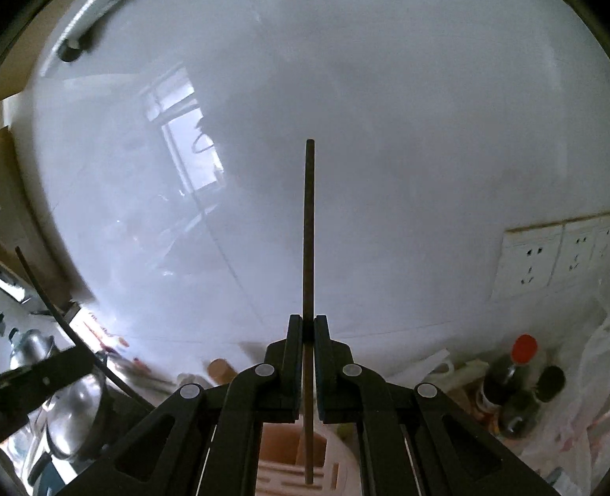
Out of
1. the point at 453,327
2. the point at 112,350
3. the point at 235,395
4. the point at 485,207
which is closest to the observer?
the point at 235,395

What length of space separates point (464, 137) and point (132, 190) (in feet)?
1.071

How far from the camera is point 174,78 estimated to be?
0.150m

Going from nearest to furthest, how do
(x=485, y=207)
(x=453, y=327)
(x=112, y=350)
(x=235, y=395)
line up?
(x=235, y=395) → (x=485, y=207) → (x=453, y=327) → (x=112, y=350)

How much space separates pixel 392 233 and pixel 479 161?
102 mm

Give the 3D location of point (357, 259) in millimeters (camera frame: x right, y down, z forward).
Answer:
(49, 11, 220)

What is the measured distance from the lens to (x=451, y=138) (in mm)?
149

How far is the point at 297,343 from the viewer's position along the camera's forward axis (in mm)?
95

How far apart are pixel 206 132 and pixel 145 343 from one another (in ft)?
1.481

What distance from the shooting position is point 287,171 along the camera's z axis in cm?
18.8

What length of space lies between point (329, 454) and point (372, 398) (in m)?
0.221

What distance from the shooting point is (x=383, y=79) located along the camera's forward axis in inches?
5.41

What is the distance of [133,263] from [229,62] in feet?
0.915

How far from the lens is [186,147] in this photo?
0.186 metres

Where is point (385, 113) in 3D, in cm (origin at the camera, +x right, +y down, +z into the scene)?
(5.8, -9.9, 15.1)

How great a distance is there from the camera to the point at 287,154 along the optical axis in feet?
0.592

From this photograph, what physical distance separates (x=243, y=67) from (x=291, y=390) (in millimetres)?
206

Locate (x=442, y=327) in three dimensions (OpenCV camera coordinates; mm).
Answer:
(166, 95, 249)

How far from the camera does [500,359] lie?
0.230 metres

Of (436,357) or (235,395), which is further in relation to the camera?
(436,357)

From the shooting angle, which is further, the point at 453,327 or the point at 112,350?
the point at 112,350

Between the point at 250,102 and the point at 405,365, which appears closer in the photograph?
the point at 250,102

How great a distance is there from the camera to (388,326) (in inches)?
10.19
